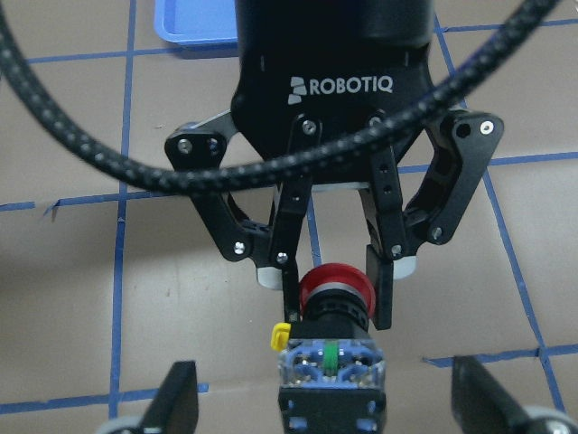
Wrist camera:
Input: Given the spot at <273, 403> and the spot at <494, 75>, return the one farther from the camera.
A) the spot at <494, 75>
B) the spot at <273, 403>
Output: A
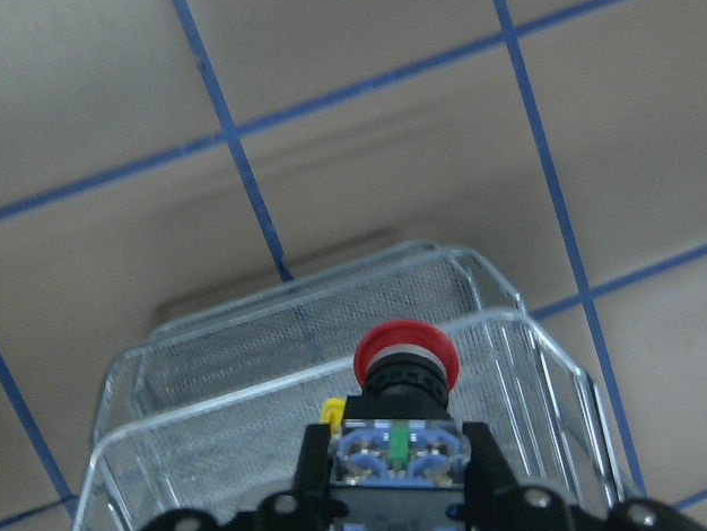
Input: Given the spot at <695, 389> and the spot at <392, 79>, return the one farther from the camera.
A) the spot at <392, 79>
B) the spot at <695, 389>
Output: B
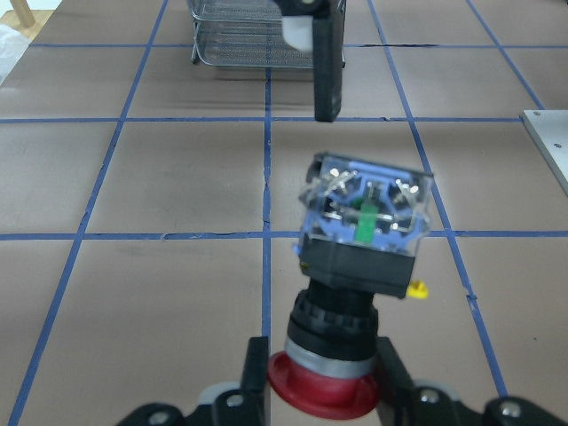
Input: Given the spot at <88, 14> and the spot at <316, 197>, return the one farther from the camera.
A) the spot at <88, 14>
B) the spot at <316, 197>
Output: A
